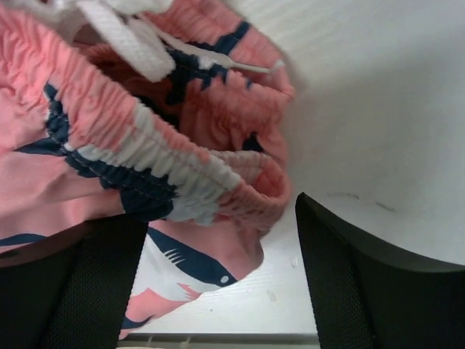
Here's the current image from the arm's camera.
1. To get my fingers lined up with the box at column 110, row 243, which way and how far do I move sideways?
I can't spot any box.
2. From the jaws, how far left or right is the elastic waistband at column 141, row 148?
20 mm left or so.
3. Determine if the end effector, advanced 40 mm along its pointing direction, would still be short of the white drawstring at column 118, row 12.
No
